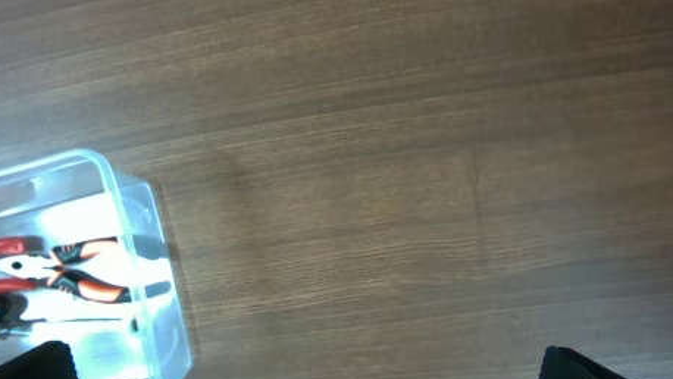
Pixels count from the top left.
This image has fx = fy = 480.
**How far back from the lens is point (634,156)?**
Roughly 15.1 inches from the viewpoint.

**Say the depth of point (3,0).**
Roughly 15.9 inches.

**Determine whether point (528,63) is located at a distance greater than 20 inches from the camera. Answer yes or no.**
No.

